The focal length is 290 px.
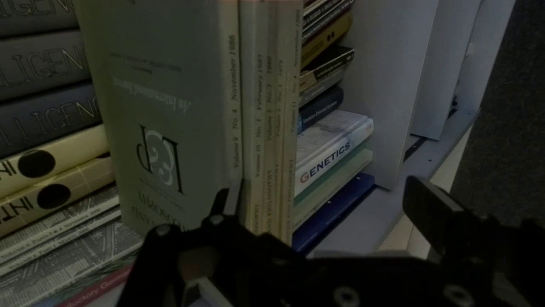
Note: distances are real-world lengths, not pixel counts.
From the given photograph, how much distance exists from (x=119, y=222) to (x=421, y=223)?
268 mm

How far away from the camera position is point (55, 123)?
229mm

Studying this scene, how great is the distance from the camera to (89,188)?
0.26m

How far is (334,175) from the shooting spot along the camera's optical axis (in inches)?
19.13

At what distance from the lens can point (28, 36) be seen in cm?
20.2

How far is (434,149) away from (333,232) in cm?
47.2

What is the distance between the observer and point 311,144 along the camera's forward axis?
1.535 feet

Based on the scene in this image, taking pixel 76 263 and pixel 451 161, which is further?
pixel 451 161

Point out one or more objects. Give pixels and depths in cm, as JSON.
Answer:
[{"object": "grey-green cover", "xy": [157, 85], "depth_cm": 17.0}]

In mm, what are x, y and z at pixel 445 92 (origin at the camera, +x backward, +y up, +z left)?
(-752, 156, -458)

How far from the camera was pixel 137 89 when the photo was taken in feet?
0.61

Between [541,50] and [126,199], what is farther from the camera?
[541,50]

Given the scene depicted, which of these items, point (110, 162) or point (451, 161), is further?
point (451, 161)

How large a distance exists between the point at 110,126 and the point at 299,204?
27.1 cm

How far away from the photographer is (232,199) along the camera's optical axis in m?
0.13

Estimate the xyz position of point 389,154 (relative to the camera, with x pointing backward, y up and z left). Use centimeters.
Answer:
(-55.3, -0.3, -23.0)

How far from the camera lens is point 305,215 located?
43.2 cm

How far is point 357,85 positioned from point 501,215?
107.8 centimetres
